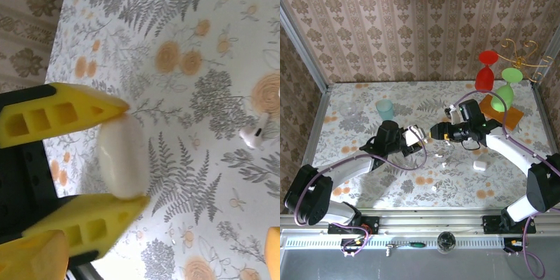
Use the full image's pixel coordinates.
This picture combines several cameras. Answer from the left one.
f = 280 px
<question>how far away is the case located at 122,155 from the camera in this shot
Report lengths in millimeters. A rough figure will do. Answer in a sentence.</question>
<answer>The distance between the lens and the case located at 122,155 is 137 millimeters.</answer>
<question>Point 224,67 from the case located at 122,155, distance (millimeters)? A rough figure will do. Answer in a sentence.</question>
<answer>A straight line from point 224,67 to the case located at 122,155 would be 183 millimeters long.</answer>
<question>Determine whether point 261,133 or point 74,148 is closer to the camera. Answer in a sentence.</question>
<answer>Of point 74,148 and point 261,133, the one nearer the lens is point 261,133.</answer>
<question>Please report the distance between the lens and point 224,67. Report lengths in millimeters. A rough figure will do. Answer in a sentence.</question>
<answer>The image puts point 224,67 at a depth of 271 millimeters.</answer>
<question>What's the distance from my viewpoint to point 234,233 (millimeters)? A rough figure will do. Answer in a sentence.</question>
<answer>The range from the camera to point 234,233 is 250 millimeters.</answer>
